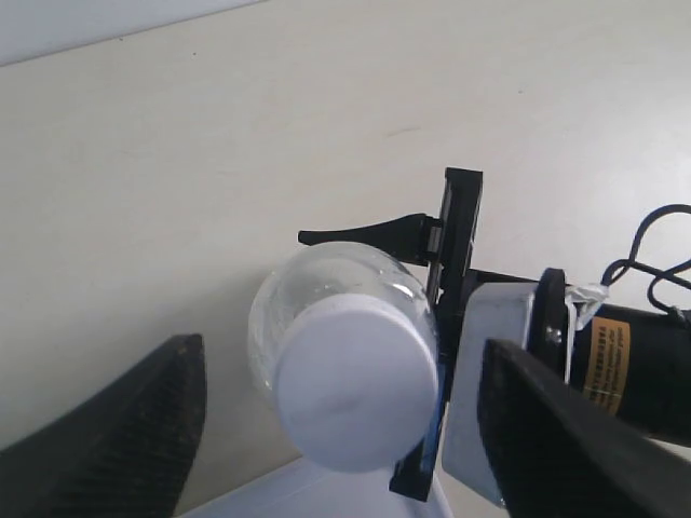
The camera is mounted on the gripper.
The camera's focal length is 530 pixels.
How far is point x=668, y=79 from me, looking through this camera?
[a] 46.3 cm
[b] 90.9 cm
a
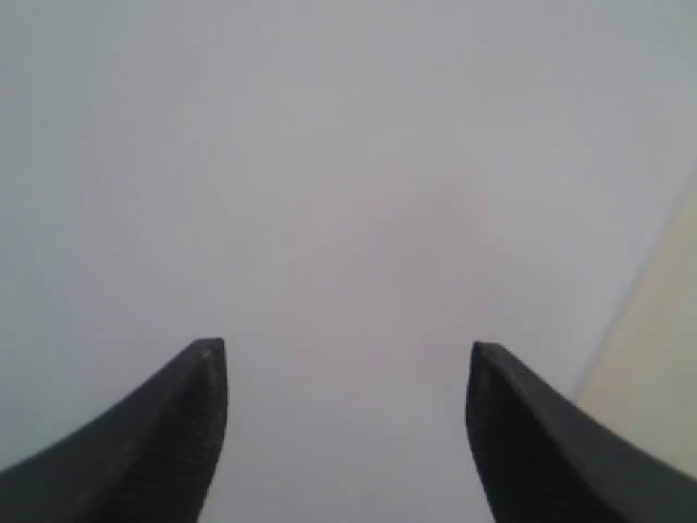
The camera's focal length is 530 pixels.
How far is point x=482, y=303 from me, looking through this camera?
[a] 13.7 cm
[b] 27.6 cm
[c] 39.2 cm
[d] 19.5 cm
c
